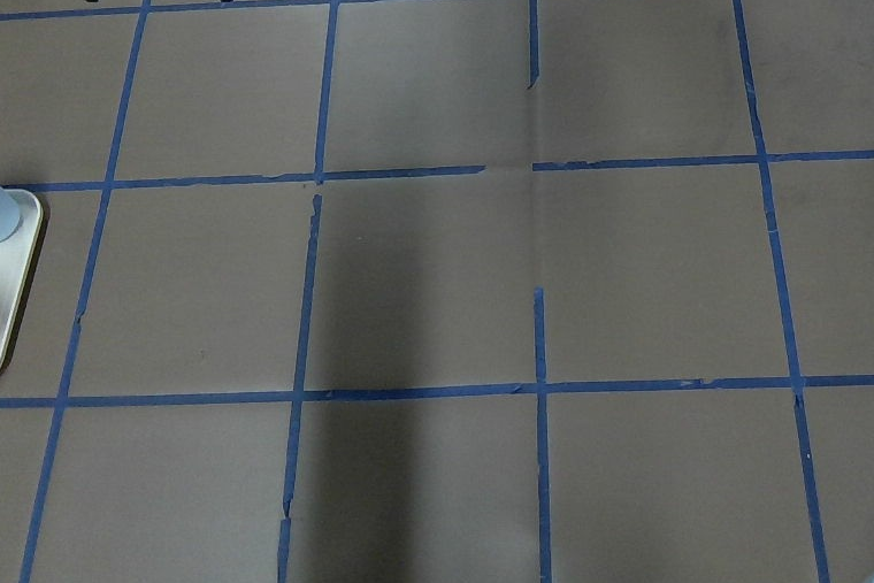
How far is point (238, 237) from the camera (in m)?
0.869
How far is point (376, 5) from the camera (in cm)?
98.6
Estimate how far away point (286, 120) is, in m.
0.928
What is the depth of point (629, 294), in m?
0.822
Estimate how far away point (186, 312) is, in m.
0.835
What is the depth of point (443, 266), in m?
0.840
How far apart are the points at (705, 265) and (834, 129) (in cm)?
21.7
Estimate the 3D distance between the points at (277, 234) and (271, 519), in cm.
28.6
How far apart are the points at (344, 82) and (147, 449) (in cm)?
43.9
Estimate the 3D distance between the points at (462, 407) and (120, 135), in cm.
51.6
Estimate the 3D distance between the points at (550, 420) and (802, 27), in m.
0.536
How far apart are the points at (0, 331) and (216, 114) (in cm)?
31.6
